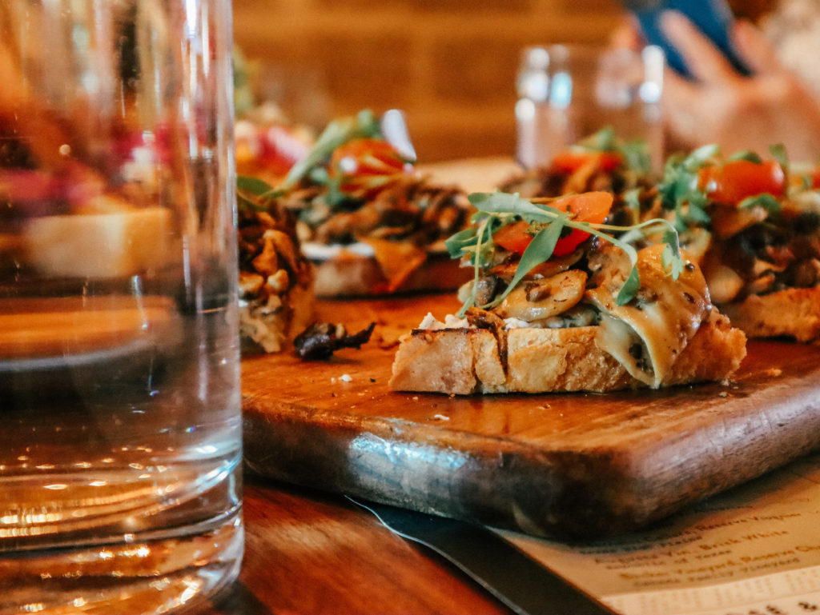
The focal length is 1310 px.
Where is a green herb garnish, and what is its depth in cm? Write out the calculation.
Position in the image: (547, 240)
Edges: (447, 240), (680, 249)
Size in pixels = sqrt((680 - 447)^2 + (249 - 240)^2) = 233 px
Actual size: about 6.4 cm
Depth = focal length * actual size / size in pixels = 1310 * 6.4 / 233 = 36.0 cm
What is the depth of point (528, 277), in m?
0.362
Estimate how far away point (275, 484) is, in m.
0.338
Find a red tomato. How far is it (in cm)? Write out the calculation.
Position in the image: (570, 241)
Edges: (496, 244), (612, 202)
Size in pixels = sqrt((612 - 496)^2 + (244 - 202)^2) = 123 px
Actual size: about 3.4 cm
Depth = focal length * actual size / size in pixels = 1310 * 3.4 / 123 = 36.2 cm
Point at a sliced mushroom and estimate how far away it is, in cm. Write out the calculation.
Position in the image: (544, 297)
Edges: (497, 313), (585, 281)
Size in pixels = sqrt((585 - 497)^2 + (313 - 281)^2) = 94 px
Actual size: about 2.5 cm
Depth = focal length * actual size / size in pixels = 1310 * 2.5 / 94 = 34.8 cm
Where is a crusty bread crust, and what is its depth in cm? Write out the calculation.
Position in the image: (549, 361)
Edges: (395, 365), (744, 355)
Size in pixels = sqrt((744 - 395)^2 + (365 - 355)^2) = 349 px
Actual size: about 9.2 cm
Depth = focal length * actual size / size in pixels = 1310 * 9.2 / 349 = 34.5 cm
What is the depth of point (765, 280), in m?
0.412
